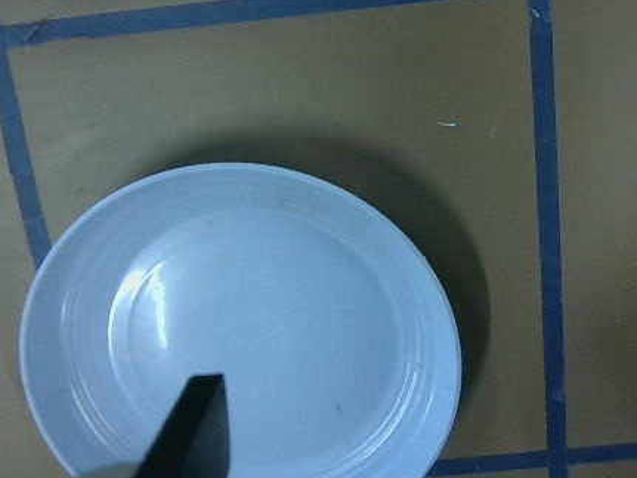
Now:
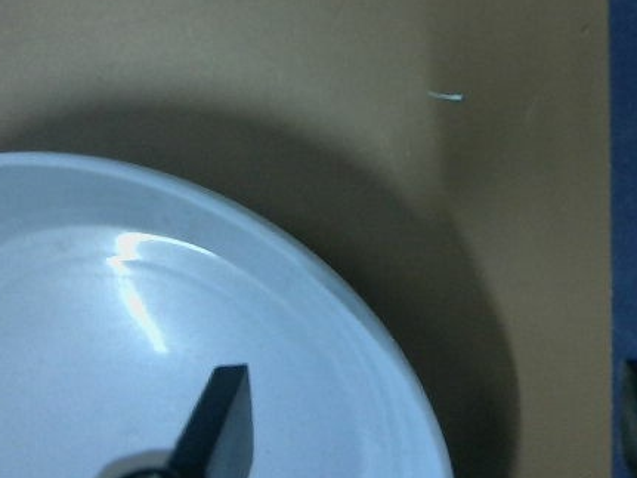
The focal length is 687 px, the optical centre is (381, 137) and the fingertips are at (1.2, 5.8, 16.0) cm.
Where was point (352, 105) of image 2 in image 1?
[394, 130]
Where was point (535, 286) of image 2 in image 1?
[497, 229]
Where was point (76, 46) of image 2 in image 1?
[232, 102]
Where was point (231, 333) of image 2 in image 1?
[320, 265]
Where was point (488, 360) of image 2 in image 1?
[471, 275]
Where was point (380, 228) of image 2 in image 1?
[410, 199]
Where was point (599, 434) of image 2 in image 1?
[535, 317]
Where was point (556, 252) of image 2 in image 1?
[508, 208]
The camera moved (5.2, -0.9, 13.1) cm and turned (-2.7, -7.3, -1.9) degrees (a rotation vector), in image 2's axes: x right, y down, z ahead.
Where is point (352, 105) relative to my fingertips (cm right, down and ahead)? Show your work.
In image 1: (394, 130)
Lens distortion: small
Without the rotation = (394, 130) rotated by (2.7, 7.3, 1.9) degrees = (483, 99)
Shift in x = 483 − 352 = 131 px
Pixels from centre = 483 − 381 = 102 px
Depth = (focal length × move right − pixels from centre × move ahead) / shift = (687 × 5.2 − 102 × 13.1) / 131 = (3572.4 − 1336.2) / 131 = 2236.2 / 131 = 17.1 cm
Right of the camera = (x − centre x) × depth / focal length = (352 − 381) × 17.1 / 687 = -0.7 cm
Down from the camera = (y − centre y) × depth / focal length = (105 − 137) × 17.1 / 687 = -0.8 cm
Offset = (right, down, depth) − fingertips = (-0.7, -0.8, 17.1) − (1.2, 5.8, 16.0) = (-1.9, -6.6, 1.1) cm
Between the fingers? no
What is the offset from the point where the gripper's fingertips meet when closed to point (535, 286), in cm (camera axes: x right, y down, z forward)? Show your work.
In image 1: (497, 229)
Lens distortion: small
Without the rotation = (497, 229) rotated by (2.7, 7.3, 1.9) degrees = (586, 204)
Shift in y = 204 − 286 = -82 px
Pixels from centre = 204 − 137 = 67 px
Depth = (focal length × move down − pixels from centre × move ahead) / shift = (687 × (-0.9) − 67 × 13.1) / (-82) = (-618.3 − 877.7) / (-82) = -1496 / (-82) = 18.2 cm
Right of the camera = (x − centre x) × depth / focal length = (535 − 381) × 18.2 / 687 = 4.1 cm
Down from the camera = (y − centre y) × depth / focal length = (286 − 137) × 18.2 / 687 = 3.9 cm
Offset = (right, down, depth) − fingertips = (4.1, 3.9, 18.2) − (1.2, 5.8, 16.0) = (2.9, -1.9, 2.2) cm
Between the fingers? no
